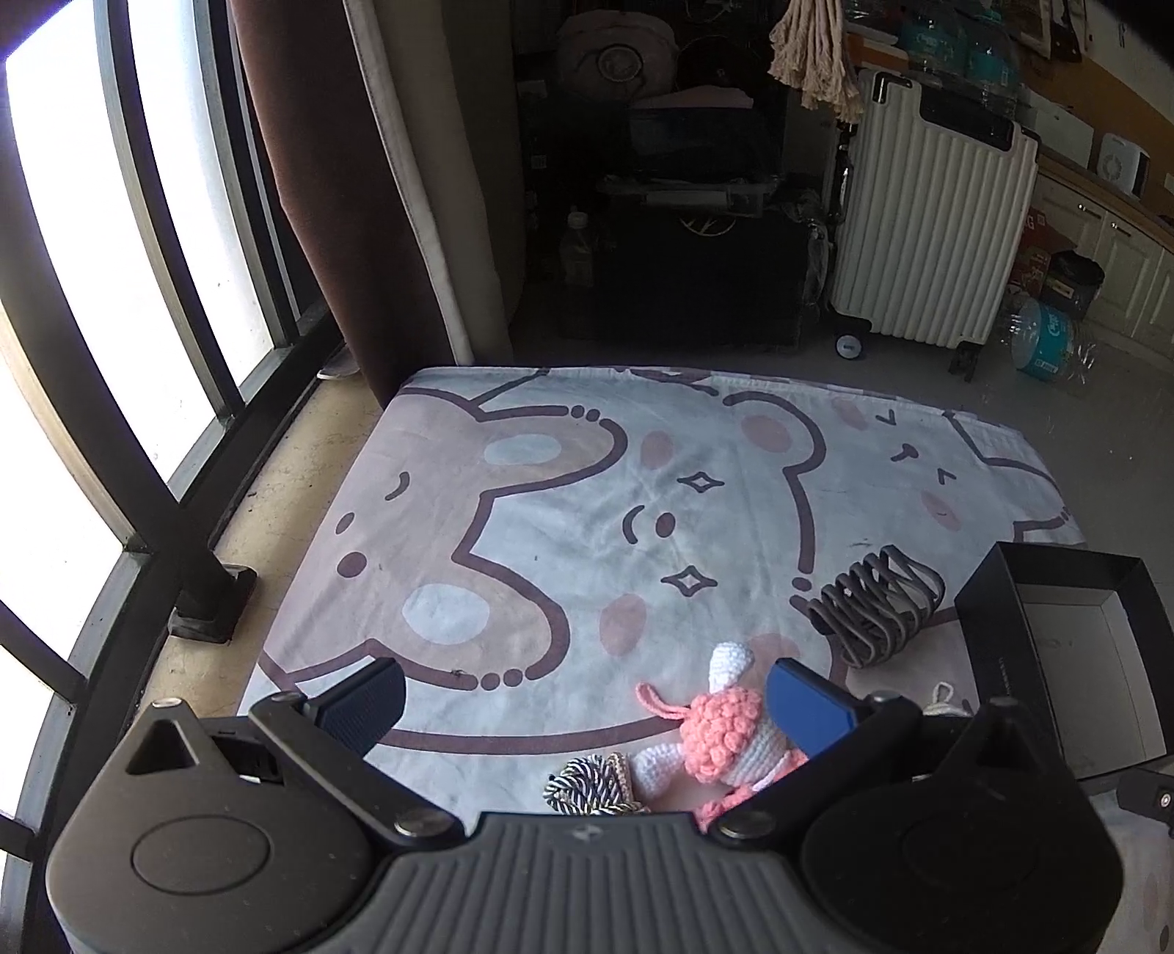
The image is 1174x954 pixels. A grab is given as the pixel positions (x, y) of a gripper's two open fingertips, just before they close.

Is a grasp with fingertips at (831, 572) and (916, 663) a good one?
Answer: Yes

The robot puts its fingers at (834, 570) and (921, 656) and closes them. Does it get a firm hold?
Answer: Yes

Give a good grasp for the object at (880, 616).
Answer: [[825, 579], [908, 667]]

